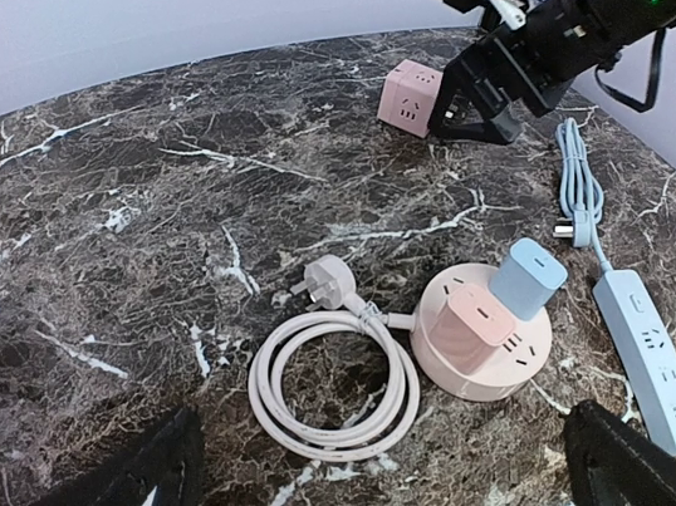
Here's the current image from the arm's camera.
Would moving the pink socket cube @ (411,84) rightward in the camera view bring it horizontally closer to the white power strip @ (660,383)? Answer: yes
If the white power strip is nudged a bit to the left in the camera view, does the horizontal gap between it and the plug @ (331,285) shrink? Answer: yes
